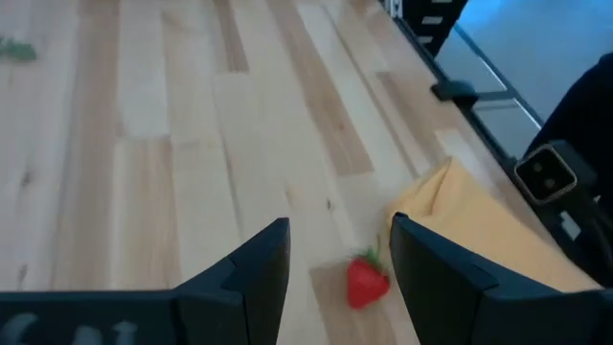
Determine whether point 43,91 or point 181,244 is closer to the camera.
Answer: point 181,244
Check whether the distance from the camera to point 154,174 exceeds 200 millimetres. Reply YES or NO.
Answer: YES.
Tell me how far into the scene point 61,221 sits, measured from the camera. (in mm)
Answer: 219
